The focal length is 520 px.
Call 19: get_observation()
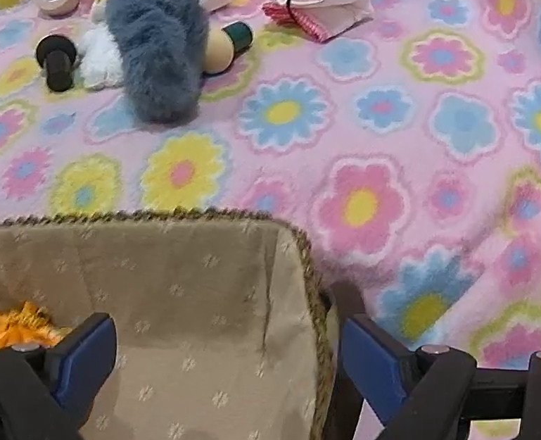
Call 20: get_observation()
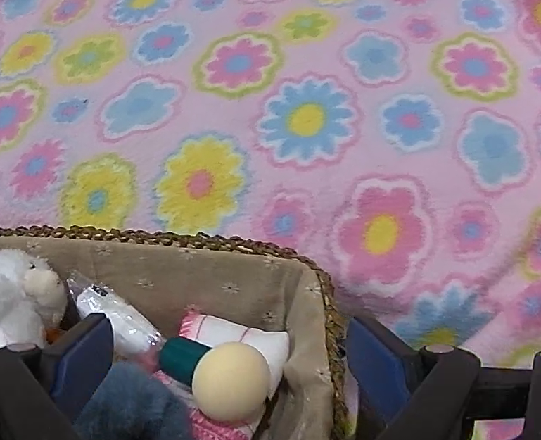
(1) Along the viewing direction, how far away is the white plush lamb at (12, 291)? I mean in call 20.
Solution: 25.1 cm
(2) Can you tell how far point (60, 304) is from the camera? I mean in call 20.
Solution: 27.6 cm
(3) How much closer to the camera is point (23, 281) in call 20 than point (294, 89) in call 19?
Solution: 11.6 cm
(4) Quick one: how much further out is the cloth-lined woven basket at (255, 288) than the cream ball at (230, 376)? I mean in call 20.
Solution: 6.1 cm
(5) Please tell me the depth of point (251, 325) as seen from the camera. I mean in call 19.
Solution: 31.9 cm
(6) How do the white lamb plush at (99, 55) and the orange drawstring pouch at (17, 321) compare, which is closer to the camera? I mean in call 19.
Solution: the orange drawstring pouch
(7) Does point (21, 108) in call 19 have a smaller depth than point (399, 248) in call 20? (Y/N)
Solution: N
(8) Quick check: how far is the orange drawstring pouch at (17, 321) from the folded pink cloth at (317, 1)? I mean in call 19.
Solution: 32.5 cm
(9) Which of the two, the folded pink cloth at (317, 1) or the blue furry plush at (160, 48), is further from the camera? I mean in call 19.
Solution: the folded pink cloth
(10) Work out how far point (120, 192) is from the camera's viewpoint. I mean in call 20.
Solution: 31.6 cm
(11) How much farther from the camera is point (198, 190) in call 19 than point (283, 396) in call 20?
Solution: 5.0 cm
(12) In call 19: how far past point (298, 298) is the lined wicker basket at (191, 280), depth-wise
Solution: 5.2 cm
